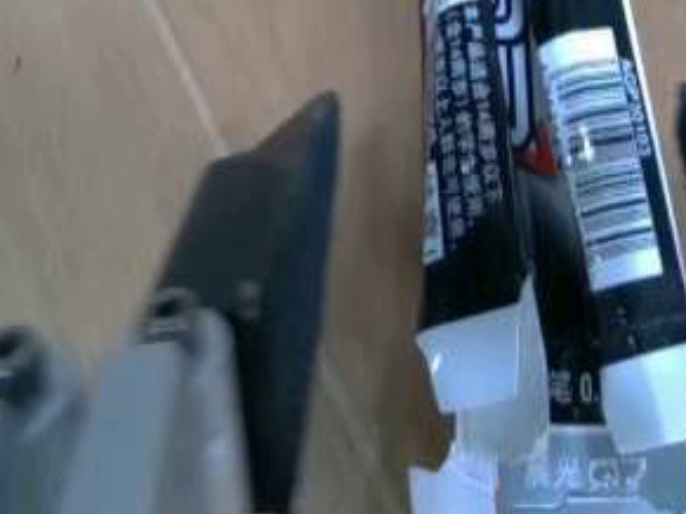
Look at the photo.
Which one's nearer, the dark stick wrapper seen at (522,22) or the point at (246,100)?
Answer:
dark stick wrapper seen at (522,22)
